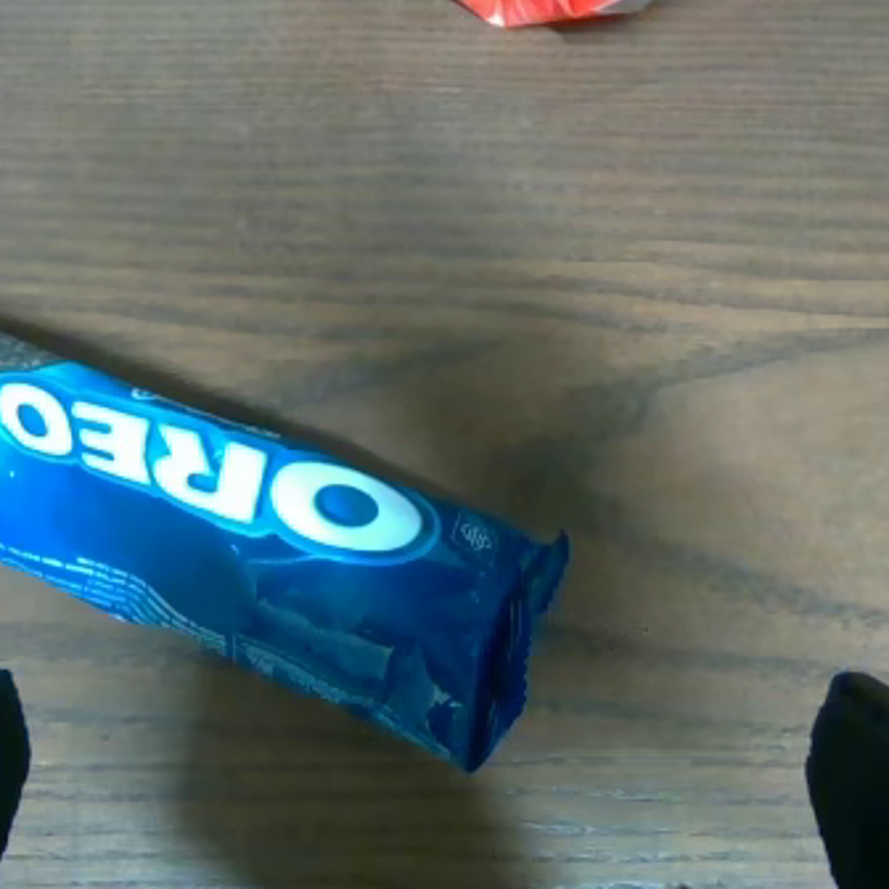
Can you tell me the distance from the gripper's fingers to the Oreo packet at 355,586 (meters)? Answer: 0.06 m
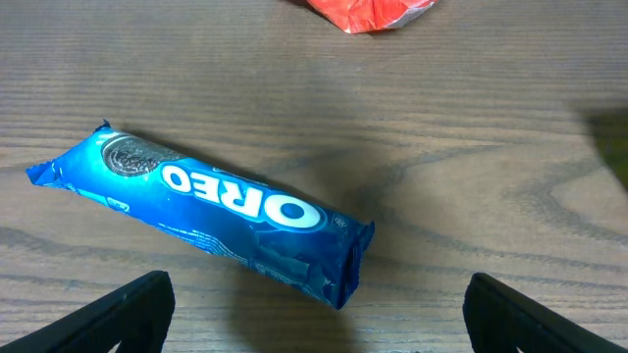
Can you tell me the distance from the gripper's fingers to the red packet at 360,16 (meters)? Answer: 0.21 m
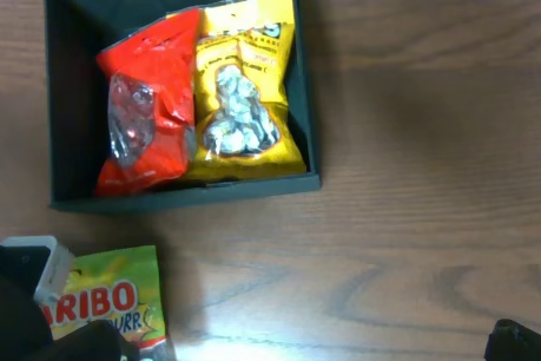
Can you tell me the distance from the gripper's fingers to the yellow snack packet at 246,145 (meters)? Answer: 0.23 m
